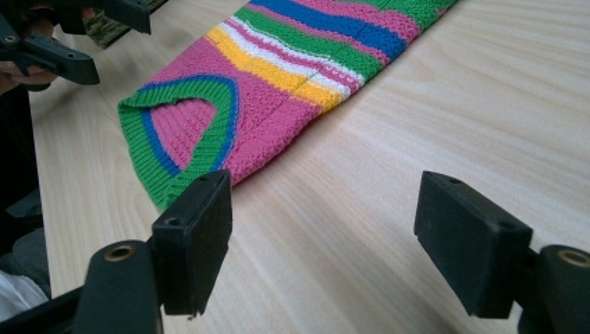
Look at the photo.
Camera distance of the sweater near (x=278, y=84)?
The camera is 18.6 centimeters from the sweater near (x=278, y=84).
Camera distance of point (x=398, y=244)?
The camera is 12.2 centimeters from point (x=398, y=244).
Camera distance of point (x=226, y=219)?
The camera is 9.1 centimeters from point (x=226, y=219).
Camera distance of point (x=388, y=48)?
The camera is 17.1 centimeters from point (x=388, y=48).
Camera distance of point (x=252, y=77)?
The camera is 19.8 centimeters from point (x=252, y=77).
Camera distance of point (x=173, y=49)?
The camera is 29.3 centimeters from point (x=173, y=49).
